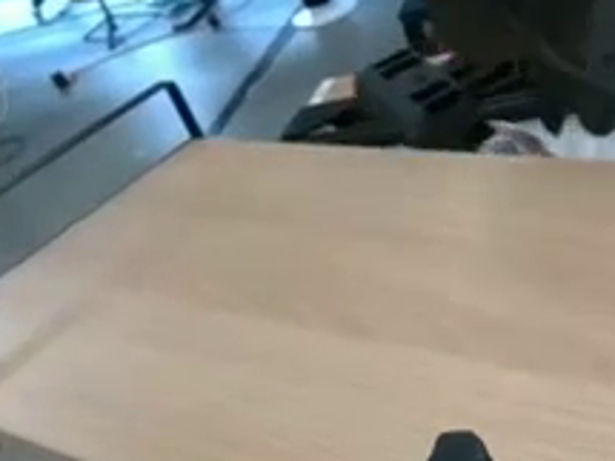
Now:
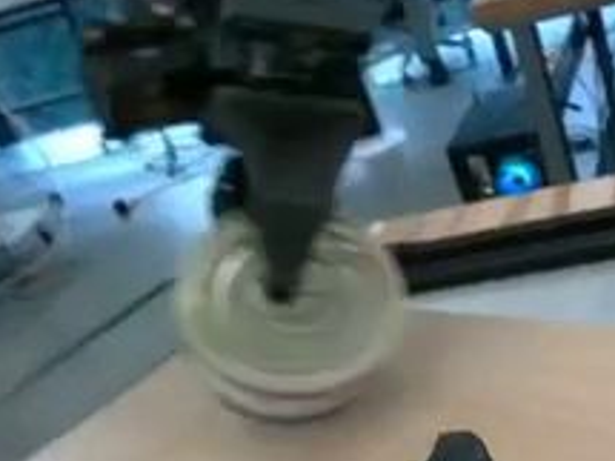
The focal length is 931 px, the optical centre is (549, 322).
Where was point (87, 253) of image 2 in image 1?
[27, 129]
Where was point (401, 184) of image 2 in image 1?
[355, 51]
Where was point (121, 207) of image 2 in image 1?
[60, 80]
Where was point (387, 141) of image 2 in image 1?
[338, 10]
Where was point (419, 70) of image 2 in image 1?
out of view
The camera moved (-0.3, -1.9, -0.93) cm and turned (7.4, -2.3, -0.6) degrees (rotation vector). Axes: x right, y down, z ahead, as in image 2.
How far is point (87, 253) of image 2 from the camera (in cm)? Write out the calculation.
In image 1: (27, 129)
Lens distortion: small
With the camera's turn undone = (27, 129) rotated by (-7.4, 2.3, 0.6) degrees = (85, 250)
Disparity in y = 250 - 253 = -3 px, too small to triangulate
Depth by eye ≈ 350.3 cm
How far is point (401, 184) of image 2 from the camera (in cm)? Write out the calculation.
In image 1: (355, 51)
Lens distortion: small
With the camera's turn undone = (355, 51) rotated by (-7.4, 2.3, 0.6) degrees = (401, 177)
Disparity in y = 177 - 184 = -7 px, too small to triangulate
Depth by eye ≈ 322.6 cm
